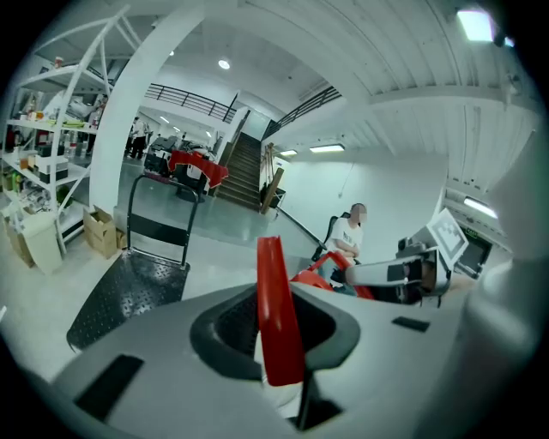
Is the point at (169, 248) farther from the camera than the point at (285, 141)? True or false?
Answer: false
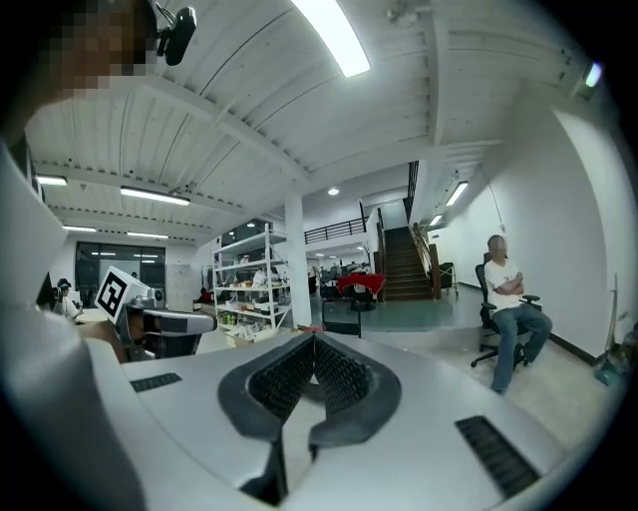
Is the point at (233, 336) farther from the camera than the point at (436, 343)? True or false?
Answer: true
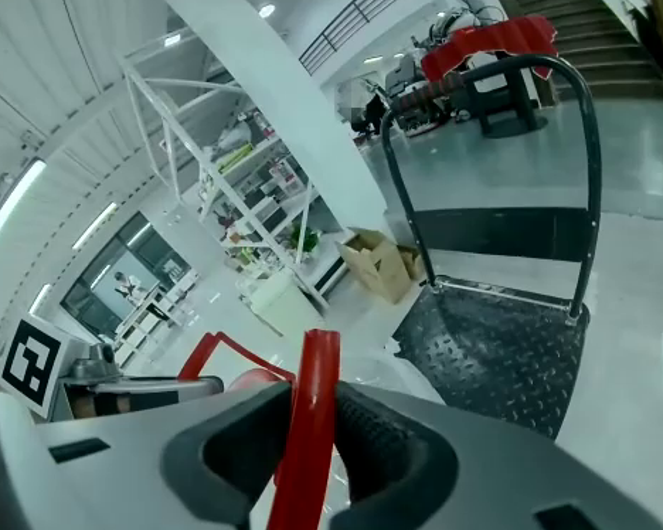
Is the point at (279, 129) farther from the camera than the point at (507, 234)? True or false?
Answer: true
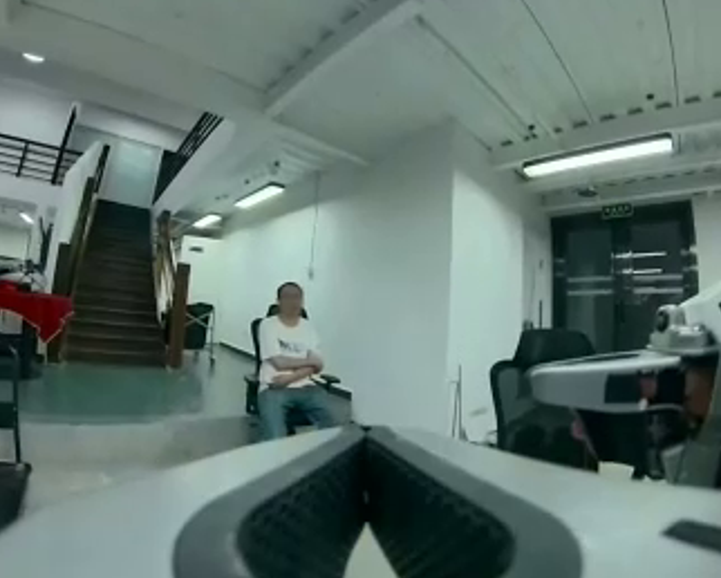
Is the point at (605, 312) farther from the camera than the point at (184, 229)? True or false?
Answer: false
